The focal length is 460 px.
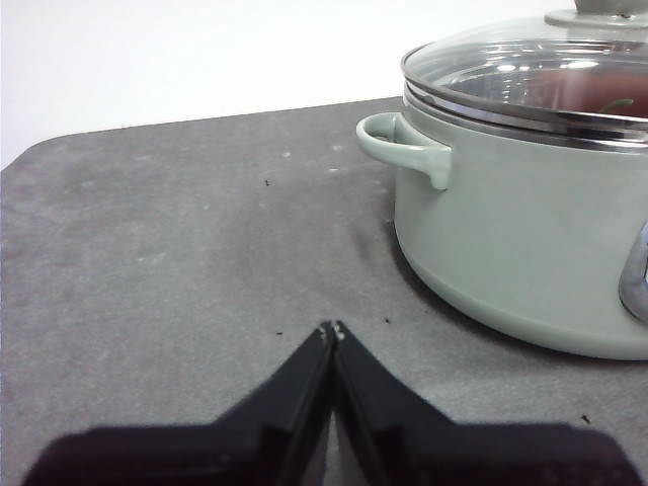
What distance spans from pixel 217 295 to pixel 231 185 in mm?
200

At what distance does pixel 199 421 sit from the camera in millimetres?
254

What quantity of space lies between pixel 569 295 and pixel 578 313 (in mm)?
12

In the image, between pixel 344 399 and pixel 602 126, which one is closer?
pixel 344 399

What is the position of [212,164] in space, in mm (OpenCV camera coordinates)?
(-149, -99, 576)

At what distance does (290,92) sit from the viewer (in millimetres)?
757

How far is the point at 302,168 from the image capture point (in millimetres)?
544

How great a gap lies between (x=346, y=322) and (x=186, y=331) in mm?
110

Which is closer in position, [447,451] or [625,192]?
[447,451]

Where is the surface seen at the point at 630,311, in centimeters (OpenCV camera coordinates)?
(14.4, 3.3, 22.3)

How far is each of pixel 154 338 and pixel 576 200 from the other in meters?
0.266

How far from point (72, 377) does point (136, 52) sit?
0.553 meters

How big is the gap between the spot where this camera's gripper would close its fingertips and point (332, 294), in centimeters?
20.7

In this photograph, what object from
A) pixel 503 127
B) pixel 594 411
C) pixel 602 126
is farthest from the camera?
pixel 594 411

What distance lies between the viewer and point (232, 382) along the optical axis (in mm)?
276

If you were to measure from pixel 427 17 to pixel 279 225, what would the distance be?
1.653ft

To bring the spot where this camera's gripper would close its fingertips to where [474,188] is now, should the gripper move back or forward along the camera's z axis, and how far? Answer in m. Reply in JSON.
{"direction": "forward", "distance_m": 0.107}

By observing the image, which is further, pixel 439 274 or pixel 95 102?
pixel 95 102

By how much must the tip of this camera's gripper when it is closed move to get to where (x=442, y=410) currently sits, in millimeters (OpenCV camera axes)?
(60, 63, 115)

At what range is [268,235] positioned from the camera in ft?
1.372

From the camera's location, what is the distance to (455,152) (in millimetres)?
242

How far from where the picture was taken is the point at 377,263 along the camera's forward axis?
1.208 feet

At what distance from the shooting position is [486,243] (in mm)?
247

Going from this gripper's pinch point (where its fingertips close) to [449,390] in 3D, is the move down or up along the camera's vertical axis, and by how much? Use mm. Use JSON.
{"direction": "down", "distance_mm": 56}

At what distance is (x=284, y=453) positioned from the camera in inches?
2.72

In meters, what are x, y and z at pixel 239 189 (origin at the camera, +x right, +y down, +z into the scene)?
(-0.101, -0.059, 0.506)

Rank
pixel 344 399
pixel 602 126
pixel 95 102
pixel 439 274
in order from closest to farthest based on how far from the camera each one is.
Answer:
pixel 344 399 < pixel 602 126 < pixel 439 274 < pixel 95 102
